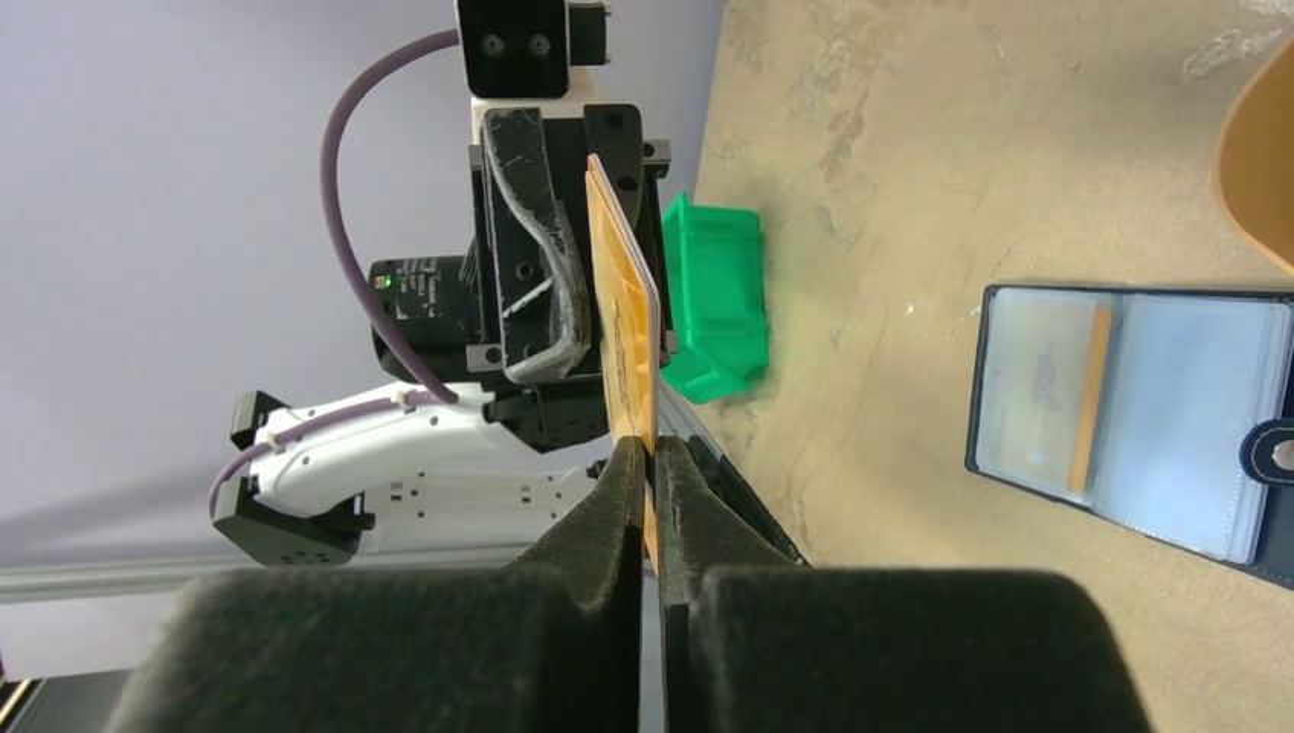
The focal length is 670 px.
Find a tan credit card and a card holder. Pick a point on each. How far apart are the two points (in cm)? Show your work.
Tan credit card: at (626, 290), depth ~ 13.5 cm
Card holder: at (1129, 377), depth ~ 27.9 cm
Offset across the image ~ 20.8 cm
Depth offset = 27.9 - 13.5 = 14.4 cm
Distance = sqrt(offset across the image**2 + depth offset**2) = sqrt(20.8**2 + 14.4**2) = 25.3 cm
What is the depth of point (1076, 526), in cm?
31.1
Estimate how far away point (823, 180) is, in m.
0.52
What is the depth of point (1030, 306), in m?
0.33
